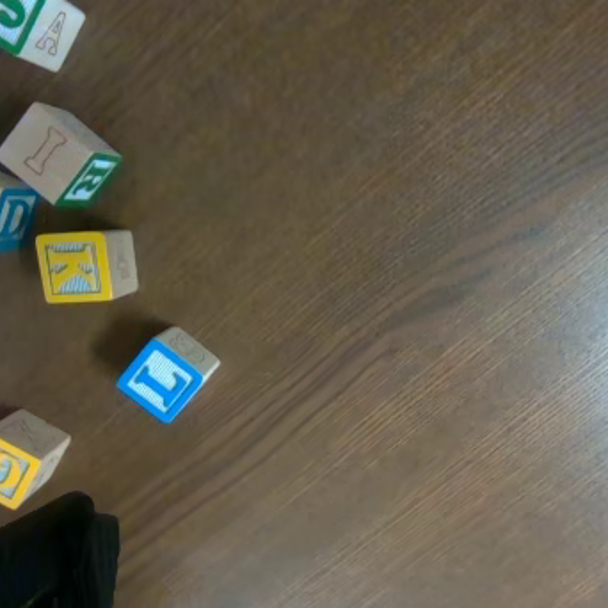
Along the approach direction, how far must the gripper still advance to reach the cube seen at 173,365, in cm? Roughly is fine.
16 cm.

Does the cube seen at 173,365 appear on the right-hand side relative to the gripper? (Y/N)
N.

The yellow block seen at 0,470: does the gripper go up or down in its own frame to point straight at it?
Down.

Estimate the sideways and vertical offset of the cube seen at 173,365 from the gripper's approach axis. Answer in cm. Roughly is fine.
Left 10 cm, down 6 cm.

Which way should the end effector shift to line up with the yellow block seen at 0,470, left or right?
Left.

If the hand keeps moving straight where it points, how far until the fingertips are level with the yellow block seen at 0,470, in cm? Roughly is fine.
14 cm.

